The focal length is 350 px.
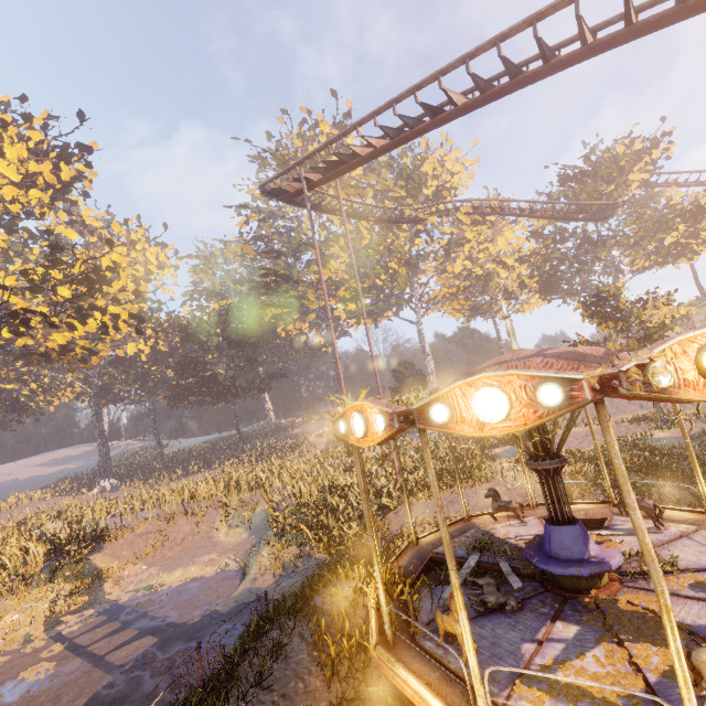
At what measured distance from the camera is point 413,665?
200 inches

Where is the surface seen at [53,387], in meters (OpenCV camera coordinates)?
(-34.95, 4.05, 41.19)

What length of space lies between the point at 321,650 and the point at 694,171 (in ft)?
173

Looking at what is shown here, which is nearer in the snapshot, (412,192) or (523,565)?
(523,565)

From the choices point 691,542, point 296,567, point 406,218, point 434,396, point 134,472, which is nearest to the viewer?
point 434,396

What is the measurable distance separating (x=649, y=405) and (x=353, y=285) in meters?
29.2

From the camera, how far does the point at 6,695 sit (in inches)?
365

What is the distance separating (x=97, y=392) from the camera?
46.0 meters

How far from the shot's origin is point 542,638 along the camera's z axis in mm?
5289

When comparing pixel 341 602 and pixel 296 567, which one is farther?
pixel 296 567

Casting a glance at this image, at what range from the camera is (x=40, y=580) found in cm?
1419

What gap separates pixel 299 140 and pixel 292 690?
4930 centimetres

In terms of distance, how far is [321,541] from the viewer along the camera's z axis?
13.2m

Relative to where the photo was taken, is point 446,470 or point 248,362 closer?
point 446,470

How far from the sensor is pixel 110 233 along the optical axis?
45.6 metres

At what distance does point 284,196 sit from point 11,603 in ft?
72.8

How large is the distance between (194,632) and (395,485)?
355 inches

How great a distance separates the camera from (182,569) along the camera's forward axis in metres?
15.2

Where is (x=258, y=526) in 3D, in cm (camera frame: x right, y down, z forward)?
(-473, 871, 1770)

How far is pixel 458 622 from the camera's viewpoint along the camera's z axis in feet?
16.1

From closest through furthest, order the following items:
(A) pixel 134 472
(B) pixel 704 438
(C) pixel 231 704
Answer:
(C) pixel 231 704 < (B) pixel 704 438 < (A) pixel 134 472

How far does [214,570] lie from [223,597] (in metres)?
2.95

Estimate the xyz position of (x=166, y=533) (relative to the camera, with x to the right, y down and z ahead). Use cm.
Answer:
(-990, 955, 1869)
